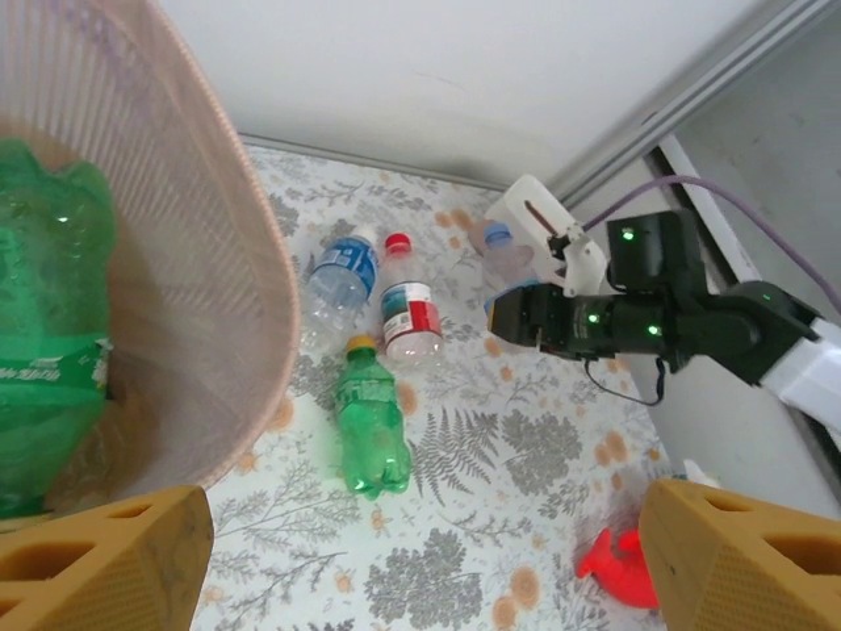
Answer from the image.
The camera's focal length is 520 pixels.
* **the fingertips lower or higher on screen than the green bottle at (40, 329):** lower
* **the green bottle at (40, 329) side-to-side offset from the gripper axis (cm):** 13.6 left
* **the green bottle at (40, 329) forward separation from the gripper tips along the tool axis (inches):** 3.6
